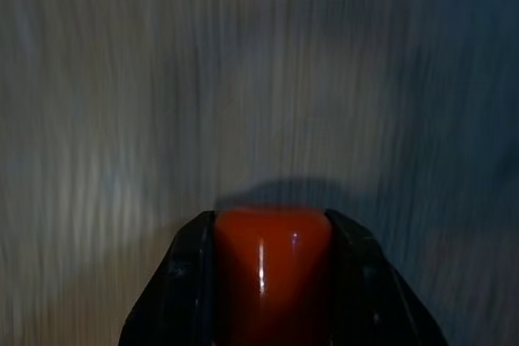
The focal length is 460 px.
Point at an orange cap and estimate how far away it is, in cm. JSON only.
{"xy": [272, 251], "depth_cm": 9.0}
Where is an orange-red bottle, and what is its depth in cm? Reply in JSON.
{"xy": [272, 334], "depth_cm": 9.0}
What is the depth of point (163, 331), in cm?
6.9
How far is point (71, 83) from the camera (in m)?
0.122
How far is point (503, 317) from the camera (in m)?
0.122
